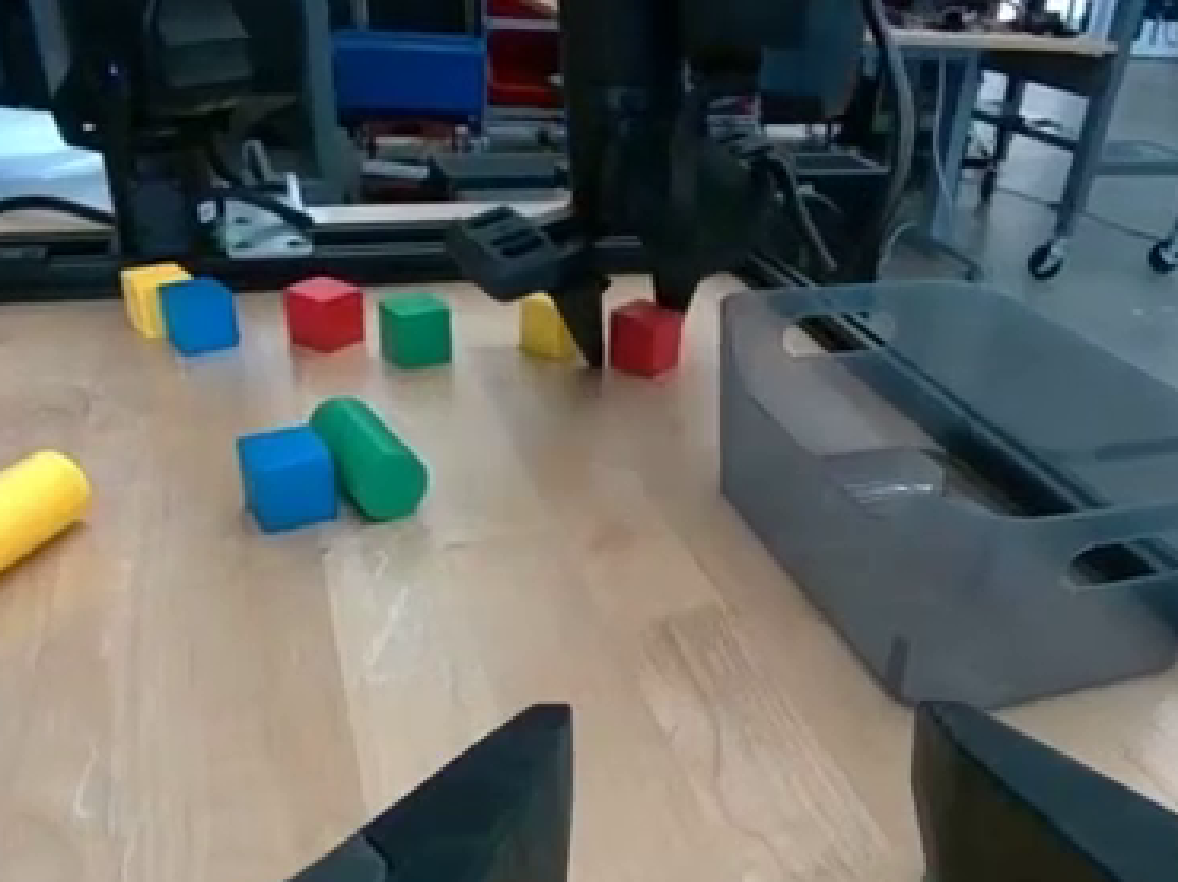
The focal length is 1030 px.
For the grey bin located at (982,587) versus the blue cube located at (281,453), the bigger one in real life is the grey bin.
The answer for where the blue cube located at (281,453) is vertically in the image relative to the green block located at (409,310) is down.
Which way the grey bin located at (982,587) moves to reach the green cylinder, left or right in the image: left.
The move from the green block located at (409,310) to the grey bin located at (982,587) in camera left/right, up/down and forward/back is 22.7 cm to the right, 14.2 cm down and 23.4 cm back.
Moving the blue cube located at (281,453) over to the grey bin located at (982,587) requires a horizontal shift in the frame to the right.
The vertical direction in the picture that takes the green cylinder to the green block located at (409,310) is up.
